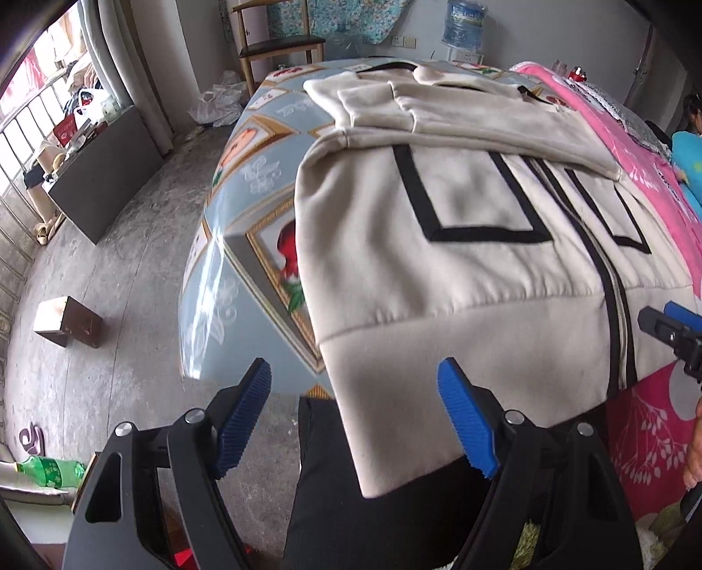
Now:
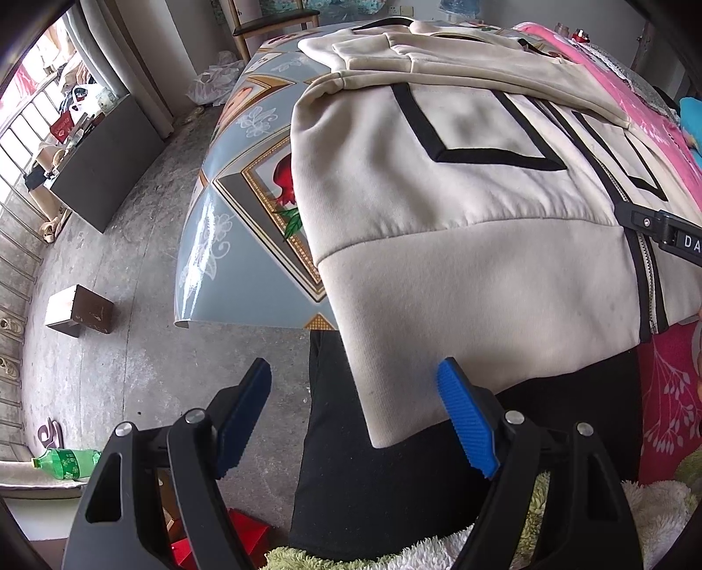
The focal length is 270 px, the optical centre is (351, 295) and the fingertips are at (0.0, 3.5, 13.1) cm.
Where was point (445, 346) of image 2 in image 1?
[425, 418]
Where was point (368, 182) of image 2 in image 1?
[366, 263]
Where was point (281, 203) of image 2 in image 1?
[285, 276]
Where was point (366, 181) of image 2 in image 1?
[364, 262]
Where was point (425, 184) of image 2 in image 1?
[418, 268]
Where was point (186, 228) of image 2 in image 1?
[190, 278]
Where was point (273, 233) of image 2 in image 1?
[278, 306]
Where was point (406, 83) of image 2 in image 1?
[407, 145]
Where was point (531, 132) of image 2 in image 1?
[522, 199]
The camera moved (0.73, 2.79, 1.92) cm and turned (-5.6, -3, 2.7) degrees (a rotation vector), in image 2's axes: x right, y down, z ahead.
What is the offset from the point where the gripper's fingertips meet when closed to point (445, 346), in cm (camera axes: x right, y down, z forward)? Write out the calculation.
Same point in image 1: (425, 418)
Lens distortion: too large to triangulate
Estimated depth: about 11.6 cm
Right of the camera: about 4.3 cm
Down from the camera: about 2.3 cm
Offset = (right, down, depth) - fingertips = (4.3, 2.3, 11.6) - (0.0, 3.5, 13.1) = (4.3, -1.2, -1.5) cm
Between the fingers? maybe
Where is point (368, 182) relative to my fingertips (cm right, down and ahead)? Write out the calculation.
Same point in image 1: (366, 263)
Lens distortion: too large to triangulate
Estimated depth: about 14.0 cm
Right of the camera: about 1.0 cm
Down from the camera: about -6.3 cm
Offset = (right, down, depth) - fingertips = (1.0, -6.3, 14.0) - (0.0, 3.5, 13.1) = (1.0, -9.8, 0.9) cm
Between the fingers? no
